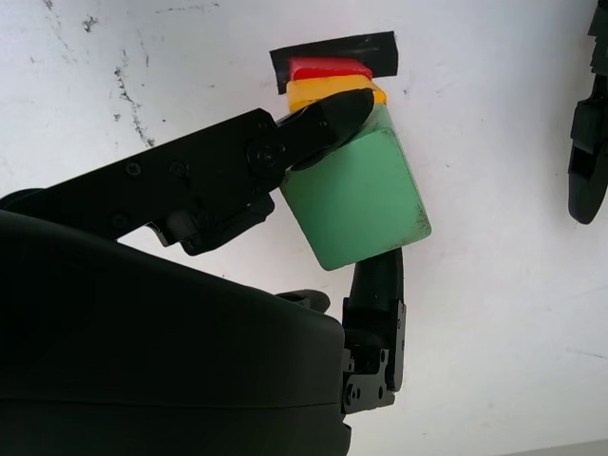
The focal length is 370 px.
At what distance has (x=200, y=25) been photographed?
9.62 inches

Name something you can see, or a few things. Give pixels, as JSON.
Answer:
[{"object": "yellow block", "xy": [314, 93]}, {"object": "green block", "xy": [358, 204]}]

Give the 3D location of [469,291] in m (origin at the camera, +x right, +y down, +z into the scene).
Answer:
(0.162, 0.064, 0.383)

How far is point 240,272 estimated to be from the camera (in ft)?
1.15

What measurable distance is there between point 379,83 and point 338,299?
8.13 inches

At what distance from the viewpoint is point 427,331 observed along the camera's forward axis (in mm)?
409

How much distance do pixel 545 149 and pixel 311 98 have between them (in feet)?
0.73

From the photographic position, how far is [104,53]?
0.25 m

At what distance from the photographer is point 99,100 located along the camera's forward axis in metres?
0.26

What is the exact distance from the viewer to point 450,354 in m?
0.43

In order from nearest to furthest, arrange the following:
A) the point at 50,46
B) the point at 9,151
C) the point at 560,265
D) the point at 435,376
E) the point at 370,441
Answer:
the point at 50,46, the point at 9,151, the point at 560,265, the point at 435,376, the point at 370,441

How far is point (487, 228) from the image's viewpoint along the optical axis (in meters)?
0.34

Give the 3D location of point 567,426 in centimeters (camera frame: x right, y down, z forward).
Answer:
(36.6, 28.2, 52.9)

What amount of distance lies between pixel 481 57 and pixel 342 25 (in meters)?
0.10

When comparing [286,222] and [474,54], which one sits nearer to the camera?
[474,54]

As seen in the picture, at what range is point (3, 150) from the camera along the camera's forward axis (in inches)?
10.98

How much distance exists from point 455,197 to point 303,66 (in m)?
0.18
